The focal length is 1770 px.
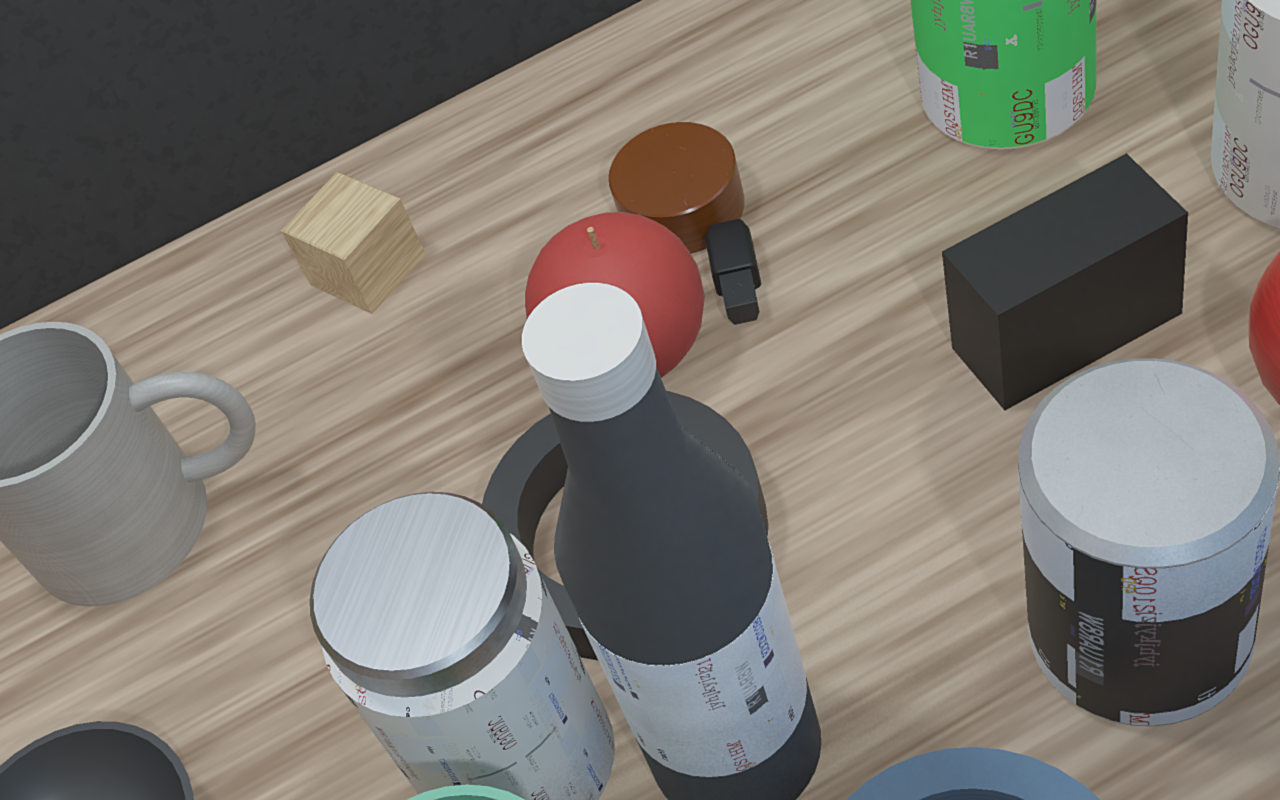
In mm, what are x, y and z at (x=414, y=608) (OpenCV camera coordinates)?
(-66, 61, 516)

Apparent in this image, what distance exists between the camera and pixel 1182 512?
19.86 inches

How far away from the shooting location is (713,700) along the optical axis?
0.522 metres

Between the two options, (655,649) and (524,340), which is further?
(655,649)

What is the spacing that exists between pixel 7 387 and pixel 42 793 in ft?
0.524

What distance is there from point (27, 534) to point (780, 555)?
28.0cm

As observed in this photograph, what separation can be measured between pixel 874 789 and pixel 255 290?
37.4 cm

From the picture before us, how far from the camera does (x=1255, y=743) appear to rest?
22.60 inches

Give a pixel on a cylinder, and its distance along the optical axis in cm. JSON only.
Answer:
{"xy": [679, 180], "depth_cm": 73.9}

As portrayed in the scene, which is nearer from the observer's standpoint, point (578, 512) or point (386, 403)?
point (578, 512)

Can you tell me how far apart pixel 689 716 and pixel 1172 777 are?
166 mm

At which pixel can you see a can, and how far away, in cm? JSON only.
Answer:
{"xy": [1146, 537], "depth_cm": 50.2}

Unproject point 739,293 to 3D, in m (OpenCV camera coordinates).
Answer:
(0.040, -0.043, 0.712)

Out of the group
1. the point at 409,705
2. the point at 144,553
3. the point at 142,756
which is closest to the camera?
the point at 409,705

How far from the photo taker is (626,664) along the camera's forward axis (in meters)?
0.510

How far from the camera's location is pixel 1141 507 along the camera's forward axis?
0.508m

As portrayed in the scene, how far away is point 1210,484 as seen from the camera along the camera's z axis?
20.00 inches

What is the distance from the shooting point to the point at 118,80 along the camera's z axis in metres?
1.017

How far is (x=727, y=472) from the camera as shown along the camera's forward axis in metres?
0.491
